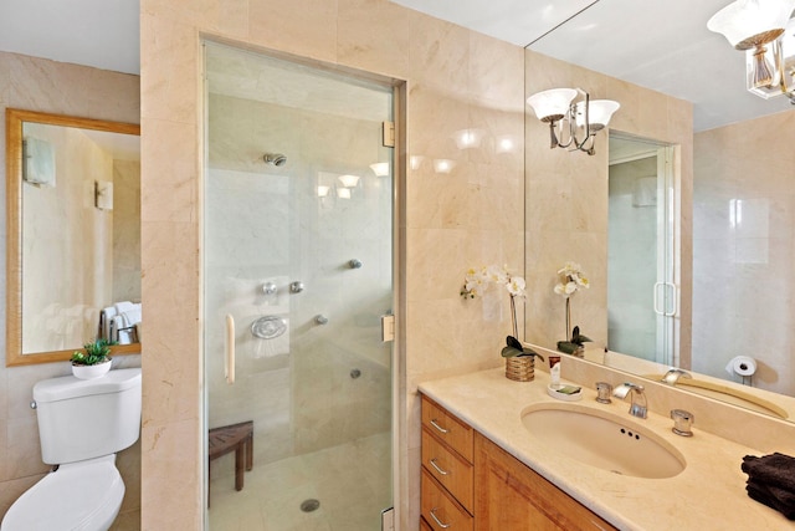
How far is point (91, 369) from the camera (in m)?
1.773
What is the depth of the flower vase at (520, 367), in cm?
158.3
